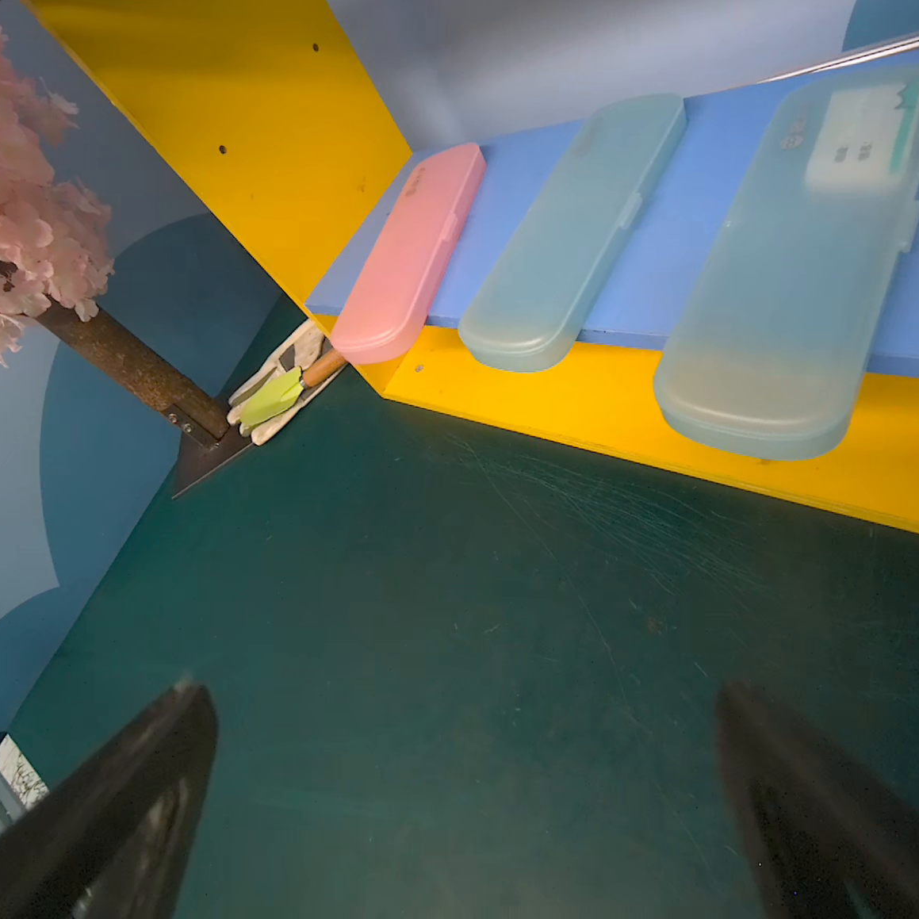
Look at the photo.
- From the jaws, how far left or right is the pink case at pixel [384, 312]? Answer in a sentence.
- The left/right displacement of the pink case at pixel [384, 312] relative to the tool tip is 0.052 meters to the left.
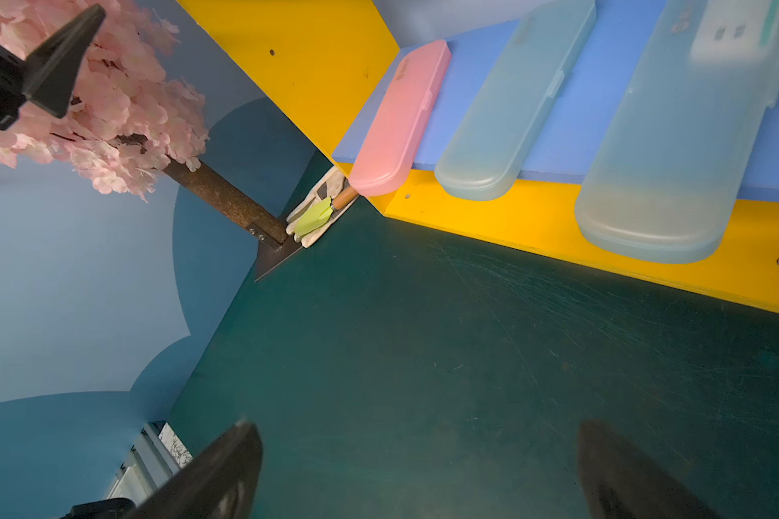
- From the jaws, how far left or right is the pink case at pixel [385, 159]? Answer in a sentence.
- The left/right displacement of the pink case at pixel [385, 159] relative to the tool tip is 0.030 meters to the left.
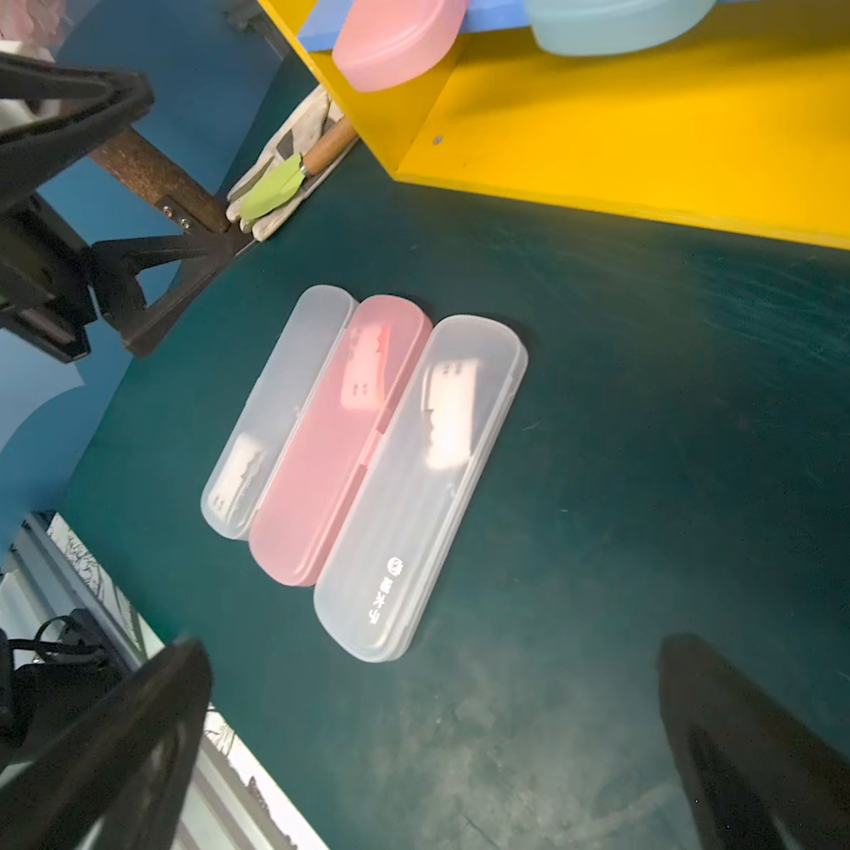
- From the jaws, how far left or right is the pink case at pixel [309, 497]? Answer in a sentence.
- The left/right displacement of the pink case at pixel [309, 497] relative to the tool tip is 0.087 meters to the left.
